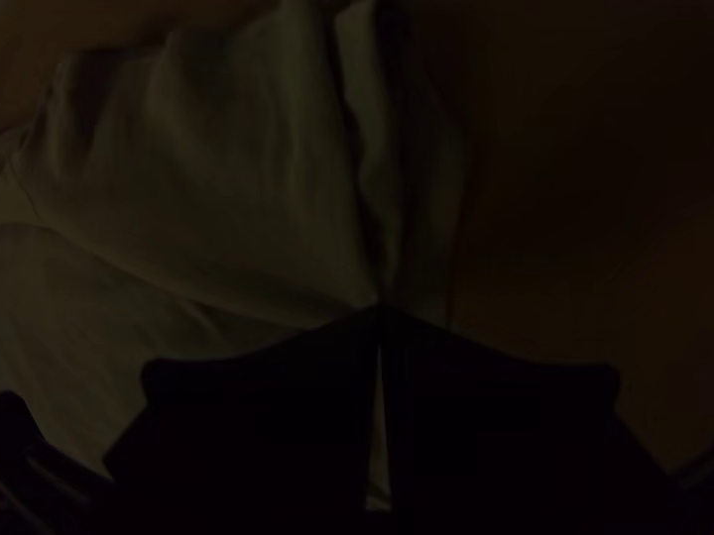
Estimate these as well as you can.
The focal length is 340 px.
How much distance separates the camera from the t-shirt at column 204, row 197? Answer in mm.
That's 115 millimetres.
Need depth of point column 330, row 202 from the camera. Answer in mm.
It's roughly 108 millimetres from the lens.
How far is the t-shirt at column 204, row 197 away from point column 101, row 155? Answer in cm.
Straight line: 6.4 centimetres.
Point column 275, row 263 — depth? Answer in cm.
It's 11.5 centimetres away.
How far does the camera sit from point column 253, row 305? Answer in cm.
Its depth is about 11.7 centimetres.
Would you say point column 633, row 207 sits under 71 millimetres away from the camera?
No.
